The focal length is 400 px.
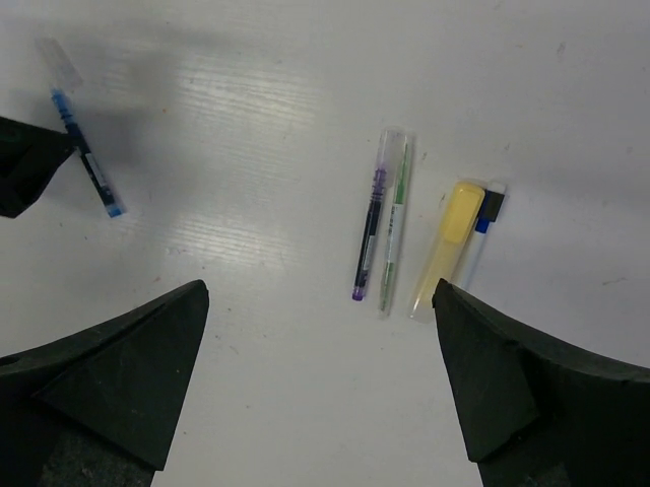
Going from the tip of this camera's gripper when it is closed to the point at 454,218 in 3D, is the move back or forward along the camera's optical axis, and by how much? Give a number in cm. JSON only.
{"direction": "forward", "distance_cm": 15.4}

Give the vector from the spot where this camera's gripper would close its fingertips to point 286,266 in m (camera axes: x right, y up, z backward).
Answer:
(-0.035, -0.003, -0.199)

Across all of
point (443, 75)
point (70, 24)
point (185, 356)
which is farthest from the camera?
point (70, 24)

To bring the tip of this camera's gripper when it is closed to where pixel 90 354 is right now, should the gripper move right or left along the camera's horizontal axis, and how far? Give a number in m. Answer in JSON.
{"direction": "left", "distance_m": 0.046}

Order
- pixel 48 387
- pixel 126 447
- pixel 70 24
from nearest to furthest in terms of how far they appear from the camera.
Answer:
1. pixel 48 387
2. pixel 126 447
3. pixel 70 24

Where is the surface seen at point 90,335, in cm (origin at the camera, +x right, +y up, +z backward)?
(-5.9, -2.3, -9.6)

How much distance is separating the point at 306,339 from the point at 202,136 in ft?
0.649

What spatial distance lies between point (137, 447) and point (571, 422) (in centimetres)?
9.8

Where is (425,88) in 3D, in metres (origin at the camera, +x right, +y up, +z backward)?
(0.069, 0.115, -0.298)

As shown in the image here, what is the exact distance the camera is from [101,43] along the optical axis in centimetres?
32.2

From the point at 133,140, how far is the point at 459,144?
10.62 inches

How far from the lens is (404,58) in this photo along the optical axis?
0.295 meters

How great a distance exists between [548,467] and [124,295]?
38.6 cm

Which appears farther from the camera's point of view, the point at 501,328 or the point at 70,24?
the point at 70,24

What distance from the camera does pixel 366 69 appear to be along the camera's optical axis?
0.986 feet

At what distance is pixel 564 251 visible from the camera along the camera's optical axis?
31.3 centimetres

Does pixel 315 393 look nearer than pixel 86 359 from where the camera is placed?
No

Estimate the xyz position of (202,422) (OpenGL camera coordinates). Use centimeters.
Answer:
(-13.2, -18.4, -40.2)

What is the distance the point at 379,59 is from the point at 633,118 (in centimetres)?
18.8

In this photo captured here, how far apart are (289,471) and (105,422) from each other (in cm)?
37.0

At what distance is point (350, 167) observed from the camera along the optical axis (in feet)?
1.050

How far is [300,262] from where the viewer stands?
345 millimetres

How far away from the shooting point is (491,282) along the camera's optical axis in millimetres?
327

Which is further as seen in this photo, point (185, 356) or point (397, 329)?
point (397, 329)

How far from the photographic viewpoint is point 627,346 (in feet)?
1.065

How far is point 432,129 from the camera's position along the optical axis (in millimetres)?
305

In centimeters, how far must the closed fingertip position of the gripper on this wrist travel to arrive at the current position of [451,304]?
4.8
